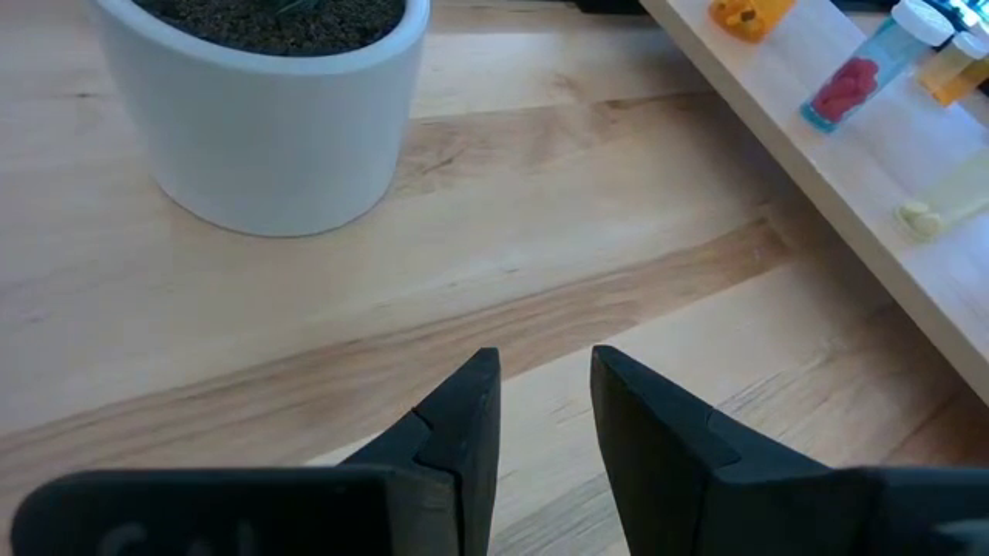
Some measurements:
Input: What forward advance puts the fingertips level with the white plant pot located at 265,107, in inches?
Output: 1.6 in from the fingertips.
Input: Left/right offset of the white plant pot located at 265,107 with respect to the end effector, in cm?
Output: Should be 7.1 cm to the left.
